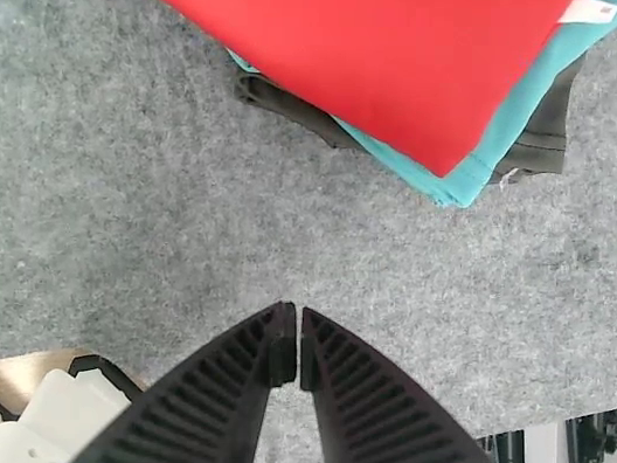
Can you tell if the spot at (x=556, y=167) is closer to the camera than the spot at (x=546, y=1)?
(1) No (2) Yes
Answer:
1
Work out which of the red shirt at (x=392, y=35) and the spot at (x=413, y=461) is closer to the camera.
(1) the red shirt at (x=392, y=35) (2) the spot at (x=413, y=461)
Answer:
2
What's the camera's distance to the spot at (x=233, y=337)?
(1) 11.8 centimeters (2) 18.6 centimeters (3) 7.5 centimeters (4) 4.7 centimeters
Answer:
1
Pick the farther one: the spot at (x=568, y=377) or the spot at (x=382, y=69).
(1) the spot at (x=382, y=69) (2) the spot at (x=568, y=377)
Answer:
2
